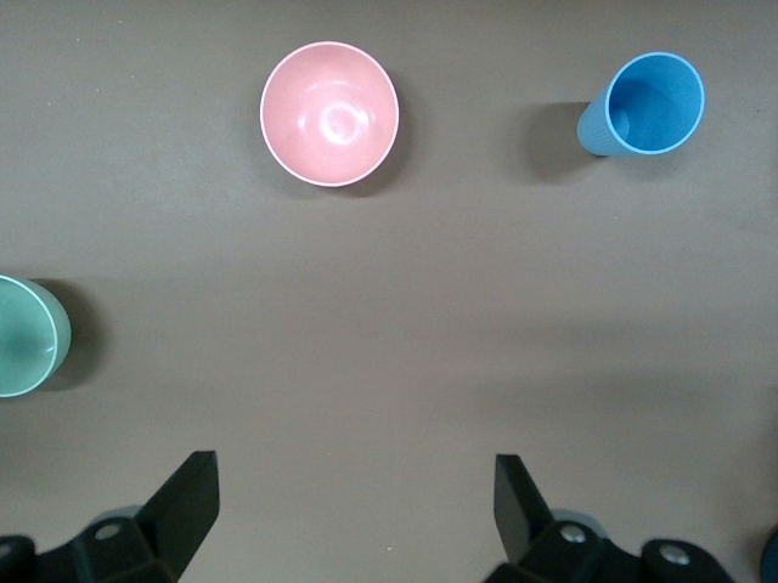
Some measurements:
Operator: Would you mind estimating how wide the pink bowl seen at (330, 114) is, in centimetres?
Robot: 13.6 centimetres
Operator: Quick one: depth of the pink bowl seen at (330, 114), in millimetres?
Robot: 491 millimetres
